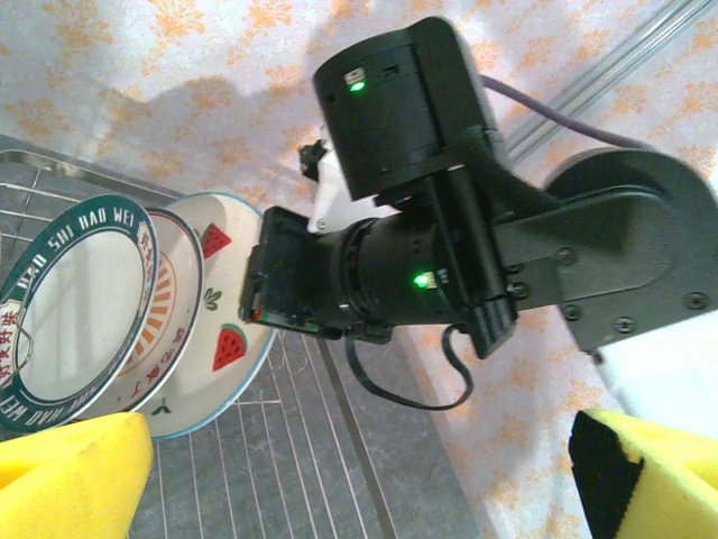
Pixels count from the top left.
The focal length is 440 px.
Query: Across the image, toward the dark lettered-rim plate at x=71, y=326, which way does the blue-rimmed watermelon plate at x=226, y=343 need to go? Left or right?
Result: left
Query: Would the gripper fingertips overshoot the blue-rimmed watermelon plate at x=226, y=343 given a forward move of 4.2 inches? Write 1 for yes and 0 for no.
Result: 0
